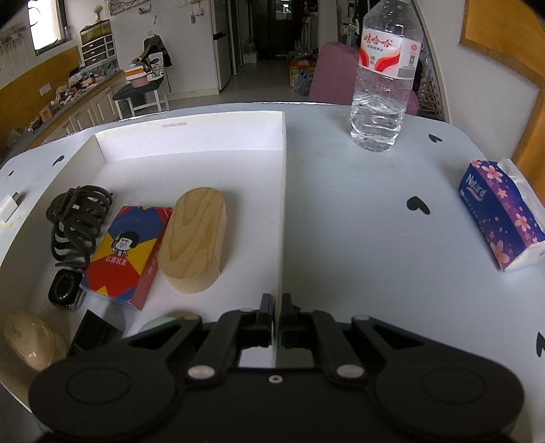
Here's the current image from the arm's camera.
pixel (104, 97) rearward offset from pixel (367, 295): 1609 mm
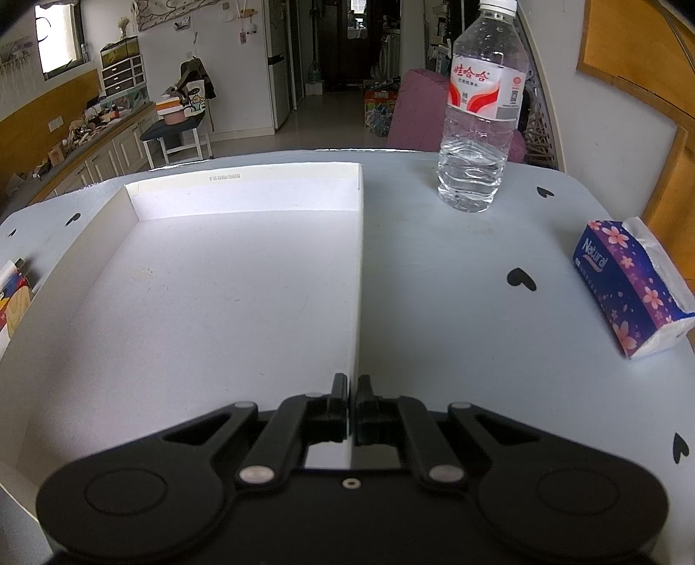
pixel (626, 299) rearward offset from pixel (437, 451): 125 mm
